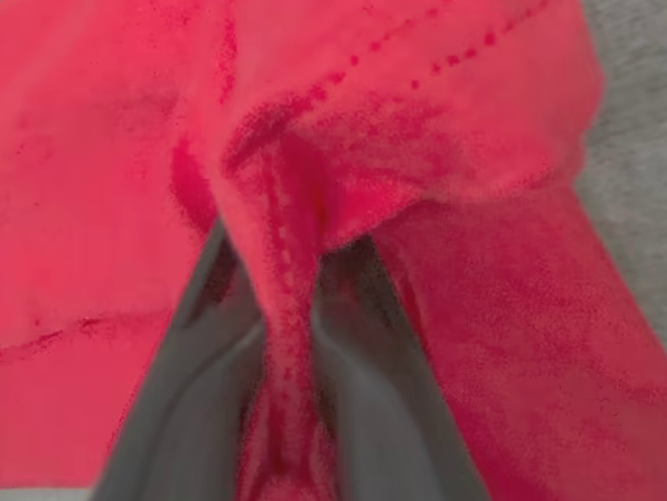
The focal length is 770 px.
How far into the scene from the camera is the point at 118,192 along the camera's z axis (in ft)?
0.568

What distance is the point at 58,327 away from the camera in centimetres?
20.3

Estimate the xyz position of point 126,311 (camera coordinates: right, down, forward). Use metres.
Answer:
(-0.050, 0.015, 0.185)

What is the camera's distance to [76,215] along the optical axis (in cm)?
18.2

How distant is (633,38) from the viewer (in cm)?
12.3

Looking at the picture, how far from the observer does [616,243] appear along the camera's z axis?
134 mm

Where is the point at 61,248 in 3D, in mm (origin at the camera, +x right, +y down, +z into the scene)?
(-68, 0, 187)

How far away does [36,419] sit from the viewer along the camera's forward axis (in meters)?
0.236

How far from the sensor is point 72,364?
0.730ft

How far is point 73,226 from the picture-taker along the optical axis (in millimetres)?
184

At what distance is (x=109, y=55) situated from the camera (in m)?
0.162

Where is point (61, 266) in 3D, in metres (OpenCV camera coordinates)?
(-0.069, 0.004, 0.189)
